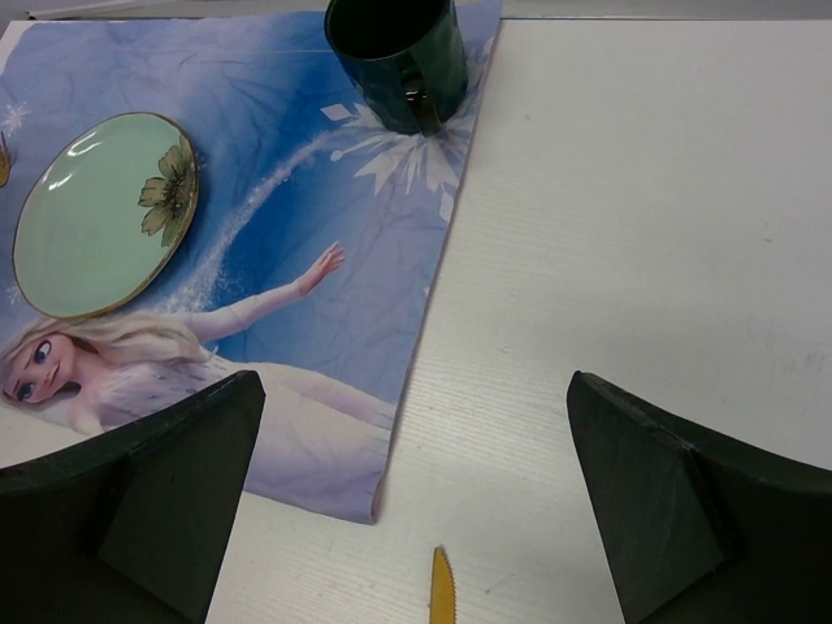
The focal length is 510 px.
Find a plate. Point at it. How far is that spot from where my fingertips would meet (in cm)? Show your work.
Where the fingertips would meet: at (411, 381), depth ≈ 14.9 cm
Plate: at (108, 212), depth ≈ 46.5 cm
Forward = object depth - fingertip depth = 46.5 - 14.9 = 31.6 cm
Right of the fingertips ≈ -27.7 cm
Down from the fingertips ≈ -11.0 cm
Total distance = sqrt(forward^2 + right^2 + down^2) = sqrt(31.6^2 + (-27.7)^2 + (-11.0)^2) = 43.4 cm
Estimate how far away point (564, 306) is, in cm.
32.9
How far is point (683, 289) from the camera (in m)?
0.31
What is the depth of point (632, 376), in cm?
30.5
